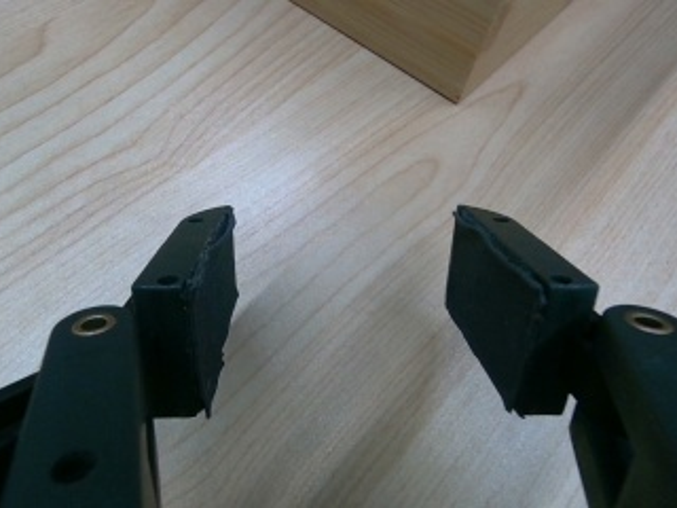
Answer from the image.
Query: What's the distance to the spot at pixel column 604, row 130 from the camera position? (in inches)
Result: 6.0
Query: What's the distance to the spot at pixel column 525, row 45 from the camera position? (in inches)
Result: 6.6
Query: What's the distance to the spot at pixel column 589, row 200 from the camera position? (in inches)
Result: 5.4
Query: What's the distance to the spot at pixel column 405, row 238 from the camera position? (in inches)
Result: 4.9
Query: What's the distance to the spot at pixel column 375, row 225 from the camera position? (in inches)
Result: 5.0
